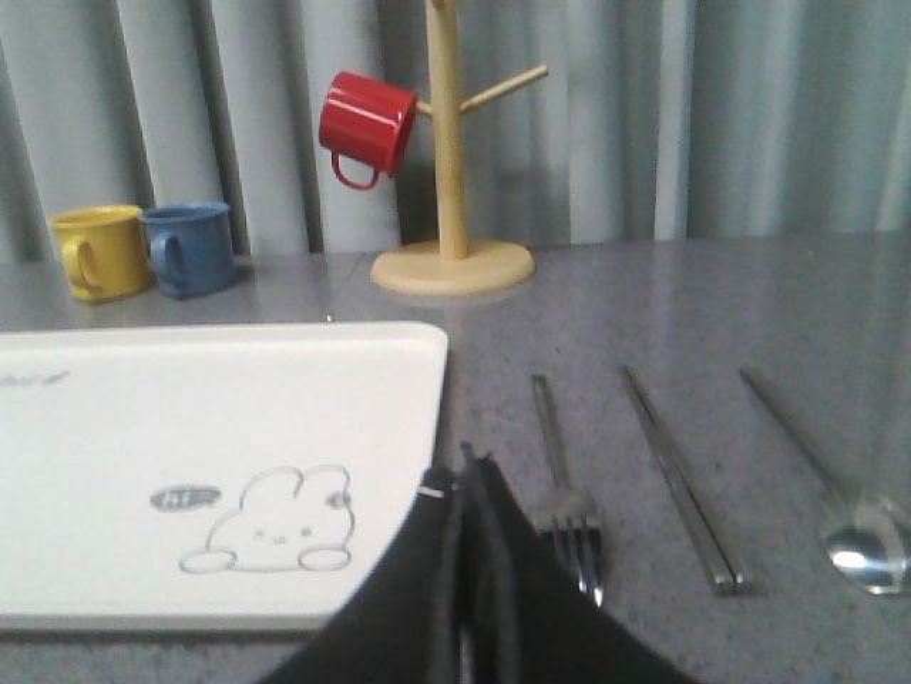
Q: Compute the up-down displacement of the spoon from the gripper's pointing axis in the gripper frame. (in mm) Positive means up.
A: -100
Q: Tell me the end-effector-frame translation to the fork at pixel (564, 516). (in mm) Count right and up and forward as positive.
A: (42, -101, 142)
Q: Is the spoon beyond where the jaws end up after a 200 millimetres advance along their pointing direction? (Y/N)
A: N
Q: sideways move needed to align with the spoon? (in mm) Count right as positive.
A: 157
